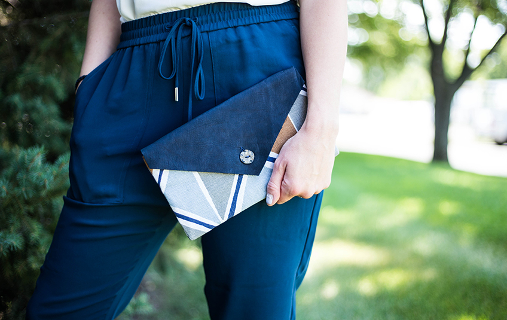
Query: Let me know the depth of the clutch bag at column 227, row 152. A rough figure will do. Don't use digits.
Result: fifty-six centimetres
Query: Check the length of the clutch bag at column 227, row 152. A rough figure will do. Don't use digits.
Result: twenty-six centimetres
Query: length the navy suede flap at column 229, row 130 please
A rough figure will do. Don't use digits.
Result: twenty-four centimetres
